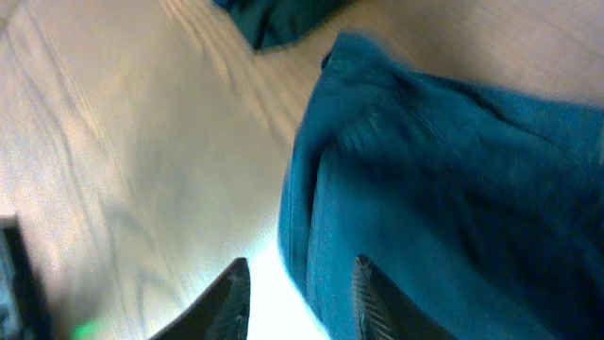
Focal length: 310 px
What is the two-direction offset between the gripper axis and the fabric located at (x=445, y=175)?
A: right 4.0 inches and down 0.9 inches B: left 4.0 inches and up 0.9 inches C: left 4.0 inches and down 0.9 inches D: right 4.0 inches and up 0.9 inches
A
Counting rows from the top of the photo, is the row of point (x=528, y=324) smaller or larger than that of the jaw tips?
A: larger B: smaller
A
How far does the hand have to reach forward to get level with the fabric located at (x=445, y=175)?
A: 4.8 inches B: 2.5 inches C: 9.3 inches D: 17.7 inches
A
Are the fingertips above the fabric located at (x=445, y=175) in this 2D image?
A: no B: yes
A
